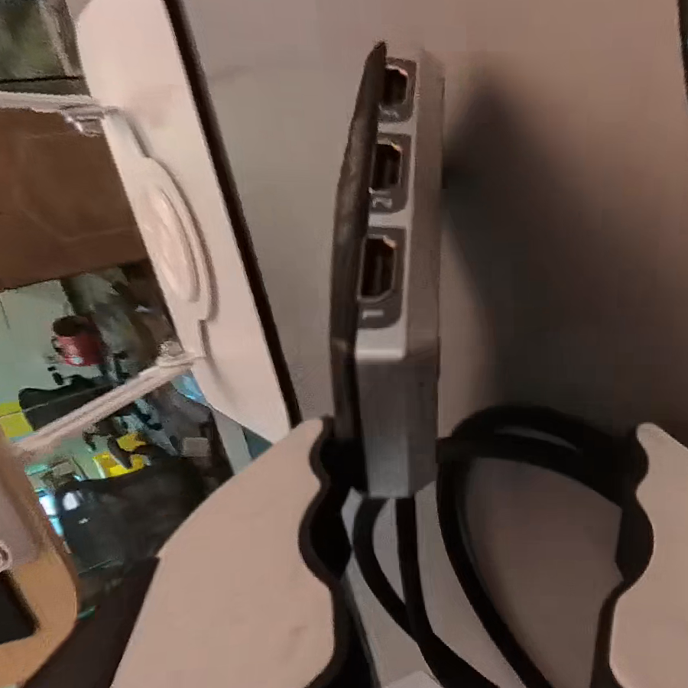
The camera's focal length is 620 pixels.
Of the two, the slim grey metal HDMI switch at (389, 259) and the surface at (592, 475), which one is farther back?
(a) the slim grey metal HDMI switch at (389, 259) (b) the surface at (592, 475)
b
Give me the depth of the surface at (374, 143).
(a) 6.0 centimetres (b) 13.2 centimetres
b
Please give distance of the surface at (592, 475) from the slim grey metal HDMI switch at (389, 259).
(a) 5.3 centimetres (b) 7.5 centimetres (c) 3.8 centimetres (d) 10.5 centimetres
b
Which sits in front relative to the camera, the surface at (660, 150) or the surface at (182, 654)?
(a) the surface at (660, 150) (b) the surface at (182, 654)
b
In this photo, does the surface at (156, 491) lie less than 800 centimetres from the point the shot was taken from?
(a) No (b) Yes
b
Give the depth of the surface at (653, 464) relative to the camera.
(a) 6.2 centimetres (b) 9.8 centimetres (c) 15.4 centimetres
b
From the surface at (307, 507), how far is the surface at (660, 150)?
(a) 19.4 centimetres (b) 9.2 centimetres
b
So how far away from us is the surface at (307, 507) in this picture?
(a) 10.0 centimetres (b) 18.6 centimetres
a
